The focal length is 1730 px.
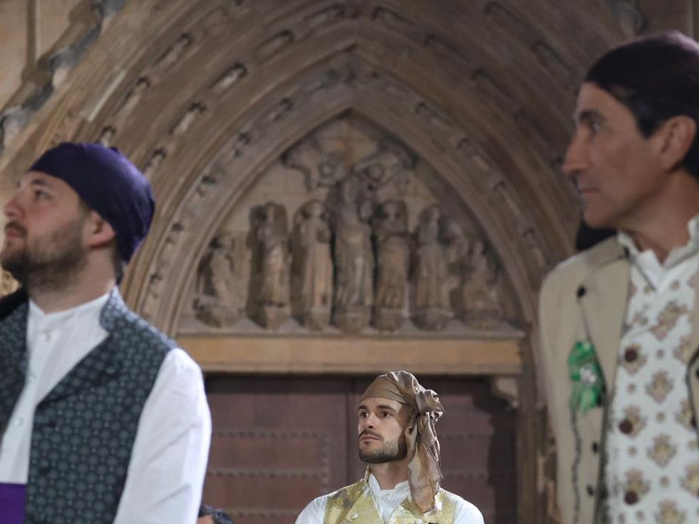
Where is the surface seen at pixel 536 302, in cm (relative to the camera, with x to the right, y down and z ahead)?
(136, 29, 1254)

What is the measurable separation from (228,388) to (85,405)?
936cm

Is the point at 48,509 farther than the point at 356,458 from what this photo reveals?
No

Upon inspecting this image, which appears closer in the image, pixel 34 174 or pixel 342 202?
pixel 34 174

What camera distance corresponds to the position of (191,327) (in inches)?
463

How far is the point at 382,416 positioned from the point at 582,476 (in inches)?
85.8

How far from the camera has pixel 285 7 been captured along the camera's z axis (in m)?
11.7

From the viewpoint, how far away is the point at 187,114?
11679 mm

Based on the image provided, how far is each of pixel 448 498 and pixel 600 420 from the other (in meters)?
2.31

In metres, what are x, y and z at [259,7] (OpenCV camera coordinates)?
(-0.60, -1.70, 11.62)

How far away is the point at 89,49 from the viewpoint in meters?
10.8

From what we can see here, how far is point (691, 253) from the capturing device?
244 cm

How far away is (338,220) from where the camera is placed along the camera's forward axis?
11960mm

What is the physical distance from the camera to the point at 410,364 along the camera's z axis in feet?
38.9

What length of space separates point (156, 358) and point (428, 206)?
9.56m

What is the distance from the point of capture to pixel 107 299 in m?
2.76

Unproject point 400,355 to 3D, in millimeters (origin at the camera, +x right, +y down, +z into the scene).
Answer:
(352, 640, 11848)

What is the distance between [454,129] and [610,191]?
9654mm

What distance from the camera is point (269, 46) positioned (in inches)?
466

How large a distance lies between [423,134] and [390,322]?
53.5 inches

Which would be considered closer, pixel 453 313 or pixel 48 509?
pixel 48 509
